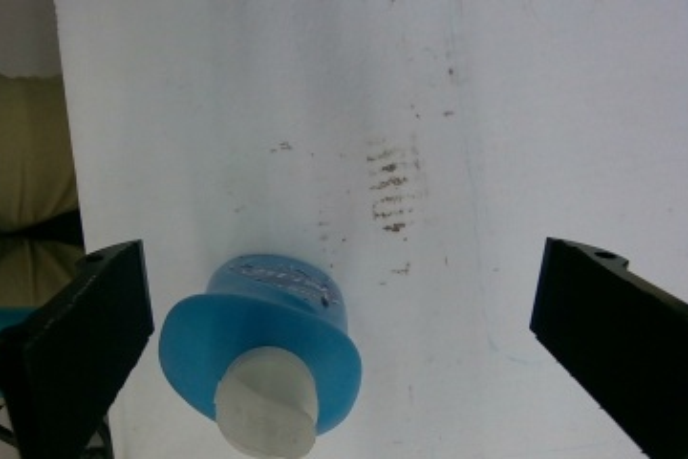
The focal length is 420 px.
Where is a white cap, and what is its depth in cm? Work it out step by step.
Position in the image: (266, 400)
Edges: (215, 402), (316, 402)
Apparent size = 316 - 215 = 101 px
True size ~ 3.1 cm
Depth = focal length * true size / apparent size = 420 * 3.1 / 101 = 12.9 cm
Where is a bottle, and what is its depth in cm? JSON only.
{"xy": [258, 352], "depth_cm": 14.1}
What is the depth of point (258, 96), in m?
0.312
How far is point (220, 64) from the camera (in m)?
0.312
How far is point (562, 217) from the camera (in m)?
0.313
